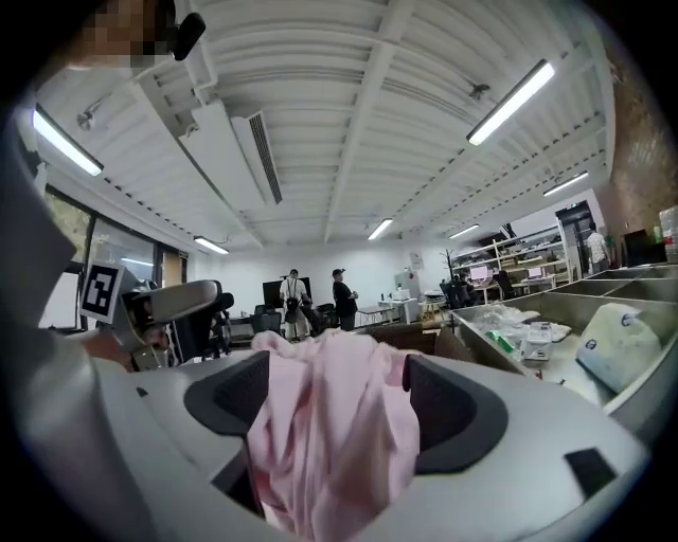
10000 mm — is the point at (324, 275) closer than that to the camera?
yes
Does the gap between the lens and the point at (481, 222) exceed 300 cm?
yes
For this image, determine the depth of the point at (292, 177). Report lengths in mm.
2021 mm
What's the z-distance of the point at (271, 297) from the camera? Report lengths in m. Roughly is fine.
3.87 m
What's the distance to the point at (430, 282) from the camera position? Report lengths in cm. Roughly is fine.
456 cm
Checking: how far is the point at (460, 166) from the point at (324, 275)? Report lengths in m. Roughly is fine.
3.83 m
